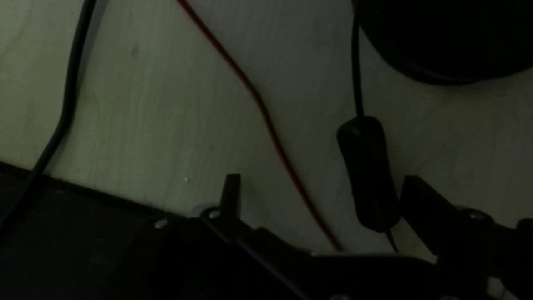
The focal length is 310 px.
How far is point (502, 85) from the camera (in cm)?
16.2
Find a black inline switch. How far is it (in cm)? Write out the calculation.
Location: (359, 134)
Edge pixels: (355, 117), (385, 231)
Size in the image = √((385 - 355)² + (231 - 117)²) = 118 px
Actual size ≈ 6.0 cm
Distance from the camera = focal length × actual size / size in the image = 310 × 6.0 / 118 = 15.8 cm
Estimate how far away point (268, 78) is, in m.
0.153
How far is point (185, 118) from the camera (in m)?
0.154
